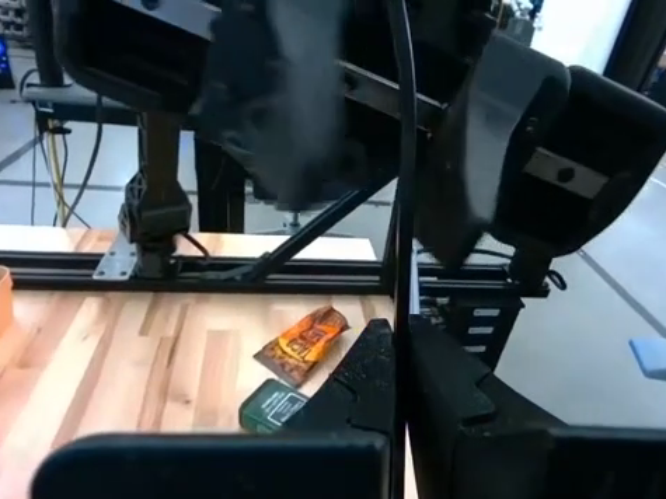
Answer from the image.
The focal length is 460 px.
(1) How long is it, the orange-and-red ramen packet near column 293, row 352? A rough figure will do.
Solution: 12 cm
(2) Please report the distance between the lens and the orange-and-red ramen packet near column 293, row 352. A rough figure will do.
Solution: 58 cm
